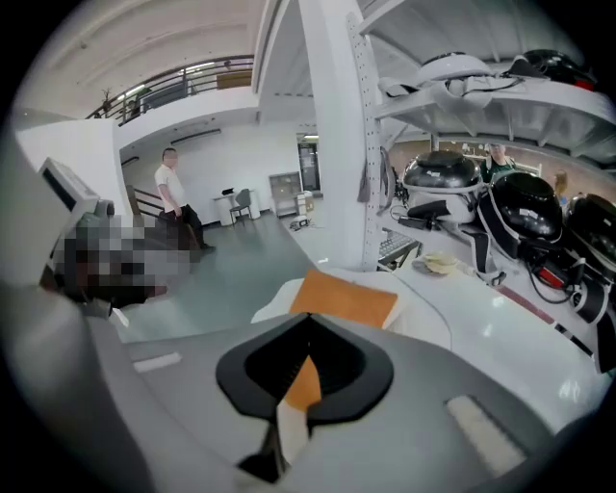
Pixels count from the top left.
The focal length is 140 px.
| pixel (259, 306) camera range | 1.137 meters. |
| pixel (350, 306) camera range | 0.497 meters. |
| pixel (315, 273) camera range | 0.661 meters. |
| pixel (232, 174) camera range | 3.214 meters. |
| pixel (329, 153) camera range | 0.599 meters. |
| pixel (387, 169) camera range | 0.497 meters. |
